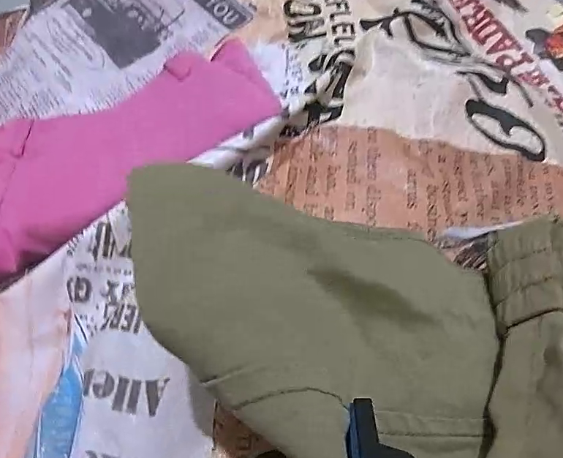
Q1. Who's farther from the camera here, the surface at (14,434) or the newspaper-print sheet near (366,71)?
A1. My answer is the newspaper-print sheet near (366,71).

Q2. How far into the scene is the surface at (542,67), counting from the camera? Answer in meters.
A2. Its depth is about 0.371 m.

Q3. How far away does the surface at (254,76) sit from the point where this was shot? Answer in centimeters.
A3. Depth: 31.4 cm.

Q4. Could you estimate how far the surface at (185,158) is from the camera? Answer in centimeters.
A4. Roughly 25.5 cm from the viewpoint.

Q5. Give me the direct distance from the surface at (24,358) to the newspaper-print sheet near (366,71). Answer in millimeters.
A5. I'd say 269 mm.

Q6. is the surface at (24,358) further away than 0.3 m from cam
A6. No.

